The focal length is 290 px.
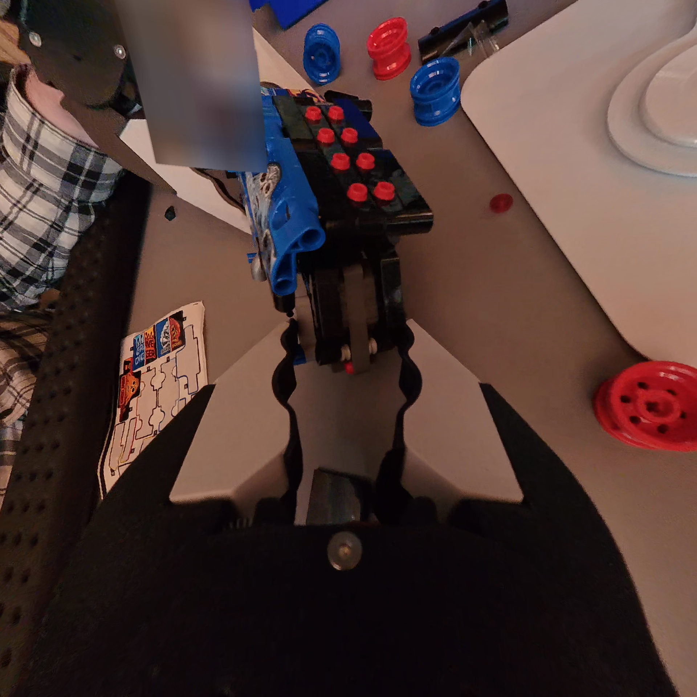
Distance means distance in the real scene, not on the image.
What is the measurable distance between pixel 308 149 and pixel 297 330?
0.066m

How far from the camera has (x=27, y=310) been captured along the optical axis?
37.3 centimetres

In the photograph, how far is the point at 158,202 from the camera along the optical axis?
0.317 metres

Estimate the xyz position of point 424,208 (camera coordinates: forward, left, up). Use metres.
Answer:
(0.097, -0.025, 0.046)

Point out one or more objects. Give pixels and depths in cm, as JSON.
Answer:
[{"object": "white sticker sheet", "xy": [158, 384], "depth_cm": 23.5}, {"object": "red hub", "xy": [652, 407], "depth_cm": 11.0}, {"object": "lone red stud", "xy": [501, 203], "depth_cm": 16.1}, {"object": "plaid sleeve", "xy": [45, 181], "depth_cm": 27.0}]

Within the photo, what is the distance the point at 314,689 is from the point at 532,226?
18.9cm

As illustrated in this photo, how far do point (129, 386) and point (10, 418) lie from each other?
15.0cm

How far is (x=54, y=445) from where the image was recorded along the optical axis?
232 millimetres

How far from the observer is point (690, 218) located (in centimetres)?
12.6

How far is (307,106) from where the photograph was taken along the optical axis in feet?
0.356

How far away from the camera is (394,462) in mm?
148

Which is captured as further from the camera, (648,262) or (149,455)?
(648,262)

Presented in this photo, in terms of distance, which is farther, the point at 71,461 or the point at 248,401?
the point at 71,461

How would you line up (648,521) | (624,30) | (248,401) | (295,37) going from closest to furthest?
(248,401)
(648,521)
(624,30)
(295,37)

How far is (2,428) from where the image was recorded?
28.2 centimetres

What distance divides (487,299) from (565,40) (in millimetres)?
169

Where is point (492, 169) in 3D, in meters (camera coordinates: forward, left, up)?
(0.173, -0.085, 0.106)

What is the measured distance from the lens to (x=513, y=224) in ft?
0.522
